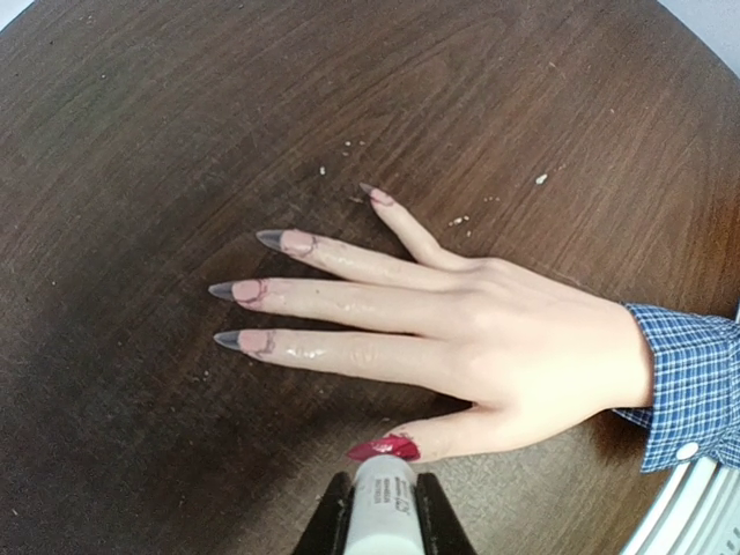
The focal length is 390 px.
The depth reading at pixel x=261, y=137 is 199 mm.
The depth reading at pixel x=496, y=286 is 159 mm.
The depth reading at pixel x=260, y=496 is 160 mm.
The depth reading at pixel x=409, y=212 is 196 mm.
